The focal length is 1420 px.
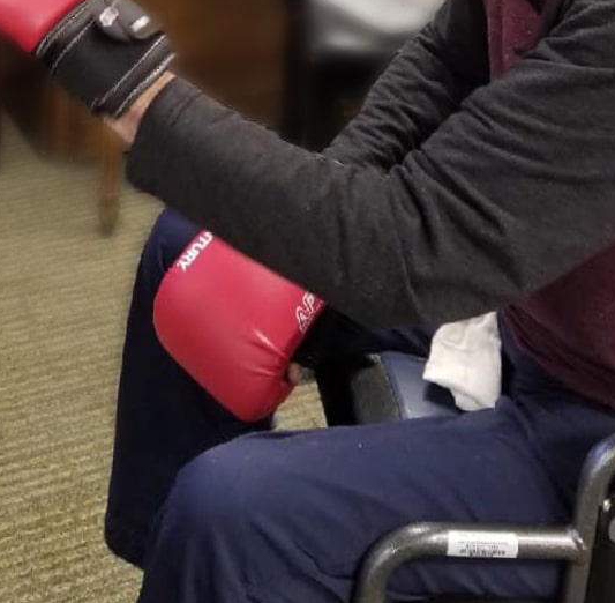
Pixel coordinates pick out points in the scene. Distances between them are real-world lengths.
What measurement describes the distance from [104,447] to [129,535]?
0.51m

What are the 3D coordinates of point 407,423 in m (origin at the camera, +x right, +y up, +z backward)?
(0.08, -0.10, -1.21)

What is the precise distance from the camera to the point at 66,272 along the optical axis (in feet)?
8.00

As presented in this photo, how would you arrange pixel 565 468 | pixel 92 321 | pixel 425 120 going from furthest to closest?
1. pixel 92 321
2. pixel 425 120
3. pixel 565 468

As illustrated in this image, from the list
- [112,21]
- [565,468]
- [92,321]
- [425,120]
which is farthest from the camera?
[92,321]

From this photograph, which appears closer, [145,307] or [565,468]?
[565,468]

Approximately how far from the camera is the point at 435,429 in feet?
3.95

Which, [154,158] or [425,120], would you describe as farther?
[425,120]

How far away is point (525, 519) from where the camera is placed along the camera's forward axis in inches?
45.2

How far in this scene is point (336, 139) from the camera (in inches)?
55.8

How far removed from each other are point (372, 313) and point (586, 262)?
0.22 m

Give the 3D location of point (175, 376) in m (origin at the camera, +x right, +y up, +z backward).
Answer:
(-0.13, -0.07, -1.41)

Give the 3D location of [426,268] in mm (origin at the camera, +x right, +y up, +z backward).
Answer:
(83, 23, -1007)

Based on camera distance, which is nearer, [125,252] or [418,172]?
[418,172]

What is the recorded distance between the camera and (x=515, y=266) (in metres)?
1.01

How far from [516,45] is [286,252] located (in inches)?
13.3

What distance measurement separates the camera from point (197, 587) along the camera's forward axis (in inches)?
43.7

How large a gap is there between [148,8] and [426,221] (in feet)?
6.01

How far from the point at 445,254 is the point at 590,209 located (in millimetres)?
105

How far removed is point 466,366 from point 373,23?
1.23 metres

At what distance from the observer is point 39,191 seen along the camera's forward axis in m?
2.71

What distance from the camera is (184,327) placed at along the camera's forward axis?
132 centimetres

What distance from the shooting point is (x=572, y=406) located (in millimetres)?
1223
